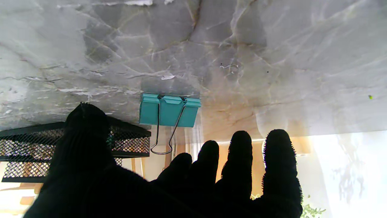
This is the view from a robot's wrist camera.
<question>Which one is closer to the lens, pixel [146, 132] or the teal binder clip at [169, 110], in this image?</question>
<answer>teal binder clip at [169, 110]</answer>
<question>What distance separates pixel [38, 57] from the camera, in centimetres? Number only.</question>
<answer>8.7</answer>
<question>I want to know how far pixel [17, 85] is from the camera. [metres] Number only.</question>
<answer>0.116</answer>
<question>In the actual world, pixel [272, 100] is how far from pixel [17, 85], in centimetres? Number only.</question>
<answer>21.2</answer>
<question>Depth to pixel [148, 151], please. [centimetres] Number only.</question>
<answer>26.3</answer>
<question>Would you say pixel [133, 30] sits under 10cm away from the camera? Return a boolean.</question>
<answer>True</answer>
